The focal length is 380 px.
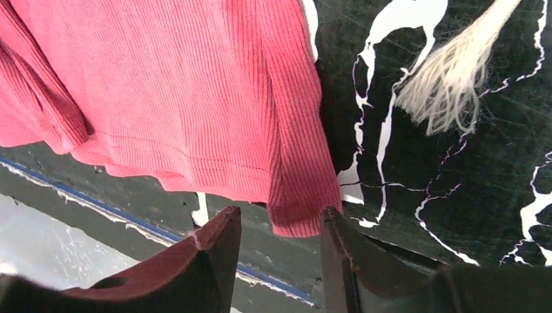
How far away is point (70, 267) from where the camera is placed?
450 mm

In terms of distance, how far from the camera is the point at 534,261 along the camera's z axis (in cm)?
13.3

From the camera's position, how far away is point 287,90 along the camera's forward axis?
13.2cm

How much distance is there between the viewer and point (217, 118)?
170 mm

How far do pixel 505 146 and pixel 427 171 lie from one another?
2.7 cm

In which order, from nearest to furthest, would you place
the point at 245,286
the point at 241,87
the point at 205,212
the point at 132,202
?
1. the point at 241,87
2. the point at 205,212
3. the point at 245,286
4. the point at 132,202

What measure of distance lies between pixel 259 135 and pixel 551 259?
120 mm

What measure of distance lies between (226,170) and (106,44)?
0.081 m

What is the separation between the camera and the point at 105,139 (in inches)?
8.86

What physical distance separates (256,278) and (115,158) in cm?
11.3

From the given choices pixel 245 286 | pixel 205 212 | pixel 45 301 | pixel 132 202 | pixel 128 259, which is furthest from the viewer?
pixel 128 259

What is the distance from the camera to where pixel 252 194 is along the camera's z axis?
0.605ft

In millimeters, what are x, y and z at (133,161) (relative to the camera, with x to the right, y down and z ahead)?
(-79, 3, 216)

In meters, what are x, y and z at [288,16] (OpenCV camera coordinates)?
(0.004, -0.045, 0.122)

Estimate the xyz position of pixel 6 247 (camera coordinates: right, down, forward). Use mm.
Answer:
(-388, 131, 558)

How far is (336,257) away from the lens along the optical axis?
0.297ft

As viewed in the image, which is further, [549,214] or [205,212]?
[205,212]

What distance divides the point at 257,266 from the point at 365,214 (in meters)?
0.100

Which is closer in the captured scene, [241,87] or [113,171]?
[241,87]

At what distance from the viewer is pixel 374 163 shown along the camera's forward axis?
14.5cm

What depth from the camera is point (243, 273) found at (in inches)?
9.65

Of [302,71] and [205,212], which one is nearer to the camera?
[302,71]

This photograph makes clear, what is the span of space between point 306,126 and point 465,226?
7.2 centimetres
